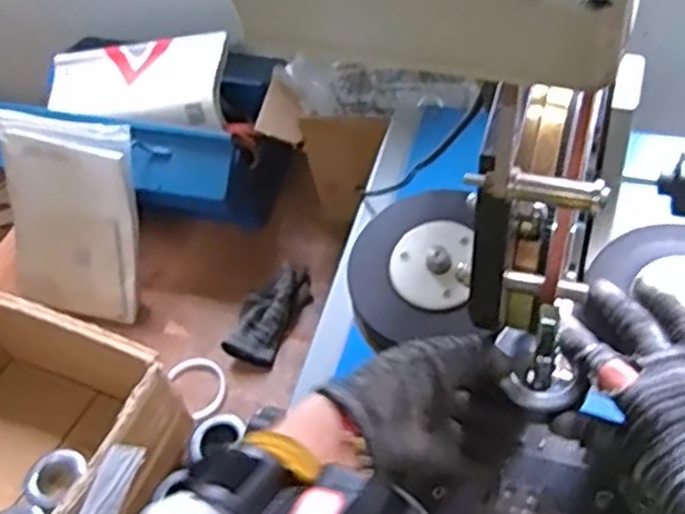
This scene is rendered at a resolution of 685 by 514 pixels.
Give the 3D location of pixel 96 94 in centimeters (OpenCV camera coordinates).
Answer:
(-34.4, -23.2, 113.5)

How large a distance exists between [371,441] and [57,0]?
117.4 centimetres

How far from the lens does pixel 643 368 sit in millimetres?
429

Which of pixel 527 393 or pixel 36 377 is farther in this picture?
pixel 36 377

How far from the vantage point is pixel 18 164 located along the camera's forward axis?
104.6cm

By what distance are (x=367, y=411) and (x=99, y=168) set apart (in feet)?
2.381

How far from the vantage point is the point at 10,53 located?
1.421 m

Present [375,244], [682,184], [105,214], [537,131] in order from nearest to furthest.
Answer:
[537,131] → [375,244] → [682,184] → [105,214]

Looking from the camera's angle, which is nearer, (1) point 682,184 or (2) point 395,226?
(2) point 395,226

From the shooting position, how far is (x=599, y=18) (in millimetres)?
177

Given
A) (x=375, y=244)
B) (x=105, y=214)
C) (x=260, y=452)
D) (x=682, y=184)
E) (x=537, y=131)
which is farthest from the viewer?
(x=105, y=214)

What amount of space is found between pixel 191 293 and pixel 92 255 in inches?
6.31

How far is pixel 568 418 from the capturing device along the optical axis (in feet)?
1.518

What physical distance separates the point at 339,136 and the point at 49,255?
1.377 ft

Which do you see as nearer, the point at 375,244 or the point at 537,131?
the point at 537,131

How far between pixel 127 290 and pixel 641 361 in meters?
0.793

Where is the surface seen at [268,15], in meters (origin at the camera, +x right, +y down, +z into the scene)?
(-0.021, -0.071, 0.225)

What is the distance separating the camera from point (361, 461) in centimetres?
40.5

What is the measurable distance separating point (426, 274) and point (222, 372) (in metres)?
0.558

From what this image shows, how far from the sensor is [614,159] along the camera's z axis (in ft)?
2.090

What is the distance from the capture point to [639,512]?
558 millimetres

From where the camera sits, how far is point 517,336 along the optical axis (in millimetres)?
497

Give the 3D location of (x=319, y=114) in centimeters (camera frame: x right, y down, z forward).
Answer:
(-2.6, -18.8, 100.4)
